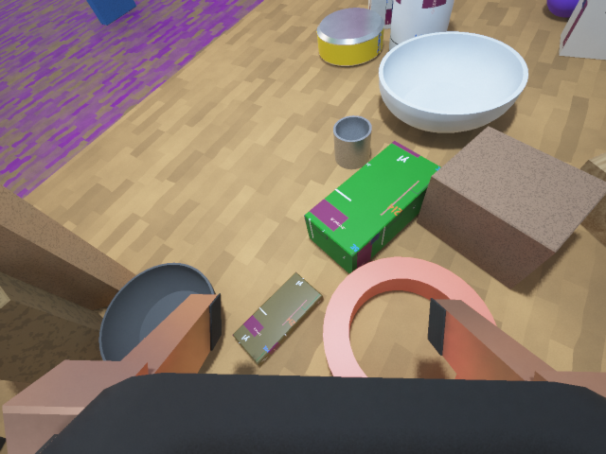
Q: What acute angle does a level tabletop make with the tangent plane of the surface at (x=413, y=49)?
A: 82 degrees
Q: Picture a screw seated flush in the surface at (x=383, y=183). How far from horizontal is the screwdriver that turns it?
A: 90 degrees
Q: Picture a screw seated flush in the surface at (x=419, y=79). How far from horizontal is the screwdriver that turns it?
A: 58 degrees
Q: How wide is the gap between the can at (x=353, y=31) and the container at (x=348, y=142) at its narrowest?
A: 13.6 centimeters
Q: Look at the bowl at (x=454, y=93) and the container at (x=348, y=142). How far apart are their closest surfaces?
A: 3.1 centimeters
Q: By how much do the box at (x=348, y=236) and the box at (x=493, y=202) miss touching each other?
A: 0.4 centimeters
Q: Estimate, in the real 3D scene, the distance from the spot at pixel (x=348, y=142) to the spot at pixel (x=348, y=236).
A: 10.0 centimeters
